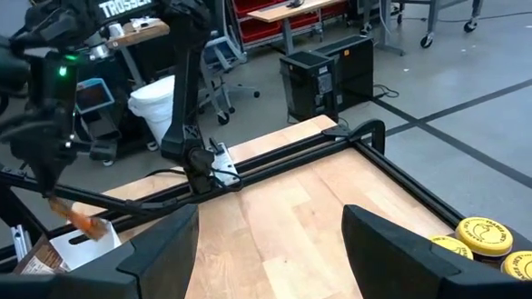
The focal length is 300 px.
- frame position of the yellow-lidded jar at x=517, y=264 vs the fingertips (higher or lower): lower
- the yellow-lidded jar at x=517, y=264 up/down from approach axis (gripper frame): down 14 centimetres
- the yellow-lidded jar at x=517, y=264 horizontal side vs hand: right
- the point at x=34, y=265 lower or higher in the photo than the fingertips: lower
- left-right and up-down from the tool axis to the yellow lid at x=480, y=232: right 26 centimetres, down 13 centimetres
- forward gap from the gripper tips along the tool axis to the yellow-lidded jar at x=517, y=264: 14 centimetres
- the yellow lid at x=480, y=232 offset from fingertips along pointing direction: 19 centimetres
